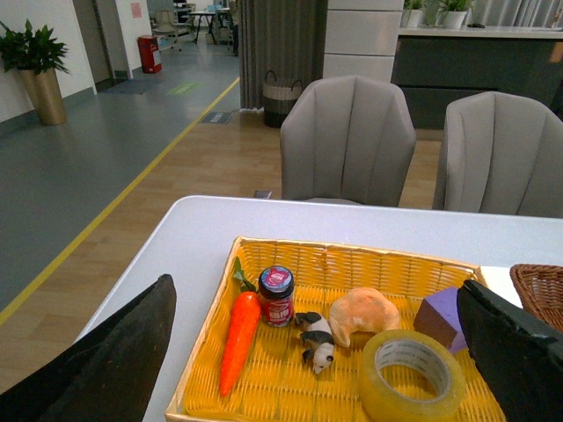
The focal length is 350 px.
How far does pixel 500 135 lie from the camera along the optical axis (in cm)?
97.2

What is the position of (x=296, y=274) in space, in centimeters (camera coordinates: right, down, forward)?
(2.6, 9.4, 56.4)

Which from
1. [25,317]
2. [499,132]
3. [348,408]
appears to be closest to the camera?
[348,408]

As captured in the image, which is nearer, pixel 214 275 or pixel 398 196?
pixel 214 275

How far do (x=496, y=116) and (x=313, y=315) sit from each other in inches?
33.79

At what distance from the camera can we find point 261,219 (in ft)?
2.547

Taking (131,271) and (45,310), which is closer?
(131,271)

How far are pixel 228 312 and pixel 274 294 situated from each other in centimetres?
7.3

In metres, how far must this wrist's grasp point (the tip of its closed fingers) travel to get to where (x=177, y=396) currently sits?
0.304

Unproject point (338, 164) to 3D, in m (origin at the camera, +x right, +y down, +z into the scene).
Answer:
(0.178, -0.159, 1.092)

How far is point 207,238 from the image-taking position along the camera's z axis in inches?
28.07

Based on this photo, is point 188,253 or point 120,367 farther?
point 188,253

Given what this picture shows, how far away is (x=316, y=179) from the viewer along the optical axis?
3.708 feet

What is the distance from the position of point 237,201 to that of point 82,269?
1.250 metres

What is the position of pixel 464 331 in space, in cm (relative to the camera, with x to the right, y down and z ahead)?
(5.1, 3.2, 9.6)

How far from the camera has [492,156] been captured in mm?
991

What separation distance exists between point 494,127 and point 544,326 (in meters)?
1.088

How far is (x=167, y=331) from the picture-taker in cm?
9.6

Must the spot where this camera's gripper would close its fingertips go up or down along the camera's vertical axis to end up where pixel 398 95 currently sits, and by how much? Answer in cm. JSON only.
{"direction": "up", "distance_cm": 36.4}

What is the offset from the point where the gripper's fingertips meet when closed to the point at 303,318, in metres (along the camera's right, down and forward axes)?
(0.022, 0.115, 0.364)

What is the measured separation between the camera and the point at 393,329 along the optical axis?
436mm

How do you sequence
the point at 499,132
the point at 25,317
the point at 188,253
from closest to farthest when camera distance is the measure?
the point at 188,253 < the point at 499,132 < the point at 25,317

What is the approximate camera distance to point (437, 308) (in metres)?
0.452

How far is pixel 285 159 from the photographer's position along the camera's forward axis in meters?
1.068

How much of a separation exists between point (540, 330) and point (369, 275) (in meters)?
0.493

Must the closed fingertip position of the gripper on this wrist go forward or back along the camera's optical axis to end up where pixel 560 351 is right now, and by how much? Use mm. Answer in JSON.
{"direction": "back", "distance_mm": 33}

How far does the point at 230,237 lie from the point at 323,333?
32.9 centimetres
